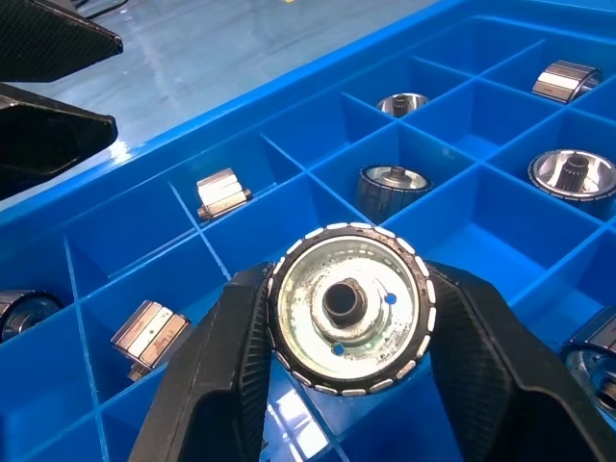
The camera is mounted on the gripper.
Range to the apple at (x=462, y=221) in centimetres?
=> not found
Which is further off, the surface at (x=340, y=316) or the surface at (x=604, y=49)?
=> the surface at (x=604, y=49)
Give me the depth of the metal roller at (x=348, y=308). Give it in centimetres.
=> 8.2 centimeters
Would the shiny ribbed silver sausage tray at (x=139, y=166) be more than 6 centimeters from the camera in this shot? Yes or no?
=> not in view
